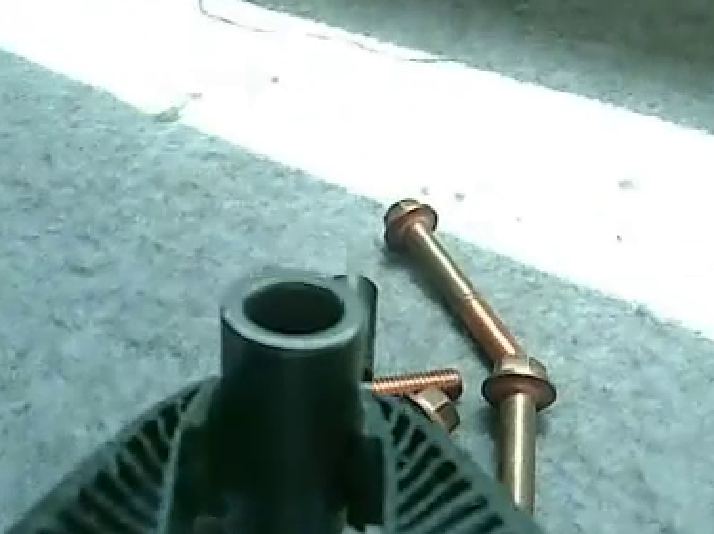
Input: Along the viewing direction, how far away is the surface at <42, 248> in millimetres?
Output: Roughly 311 millimeters from the viewpoint.
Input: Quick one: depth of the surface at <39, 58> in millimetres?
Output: Roughly 410 millimeters.
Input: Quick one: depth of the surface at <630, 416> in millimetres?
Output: The depth is 251 millimeters.
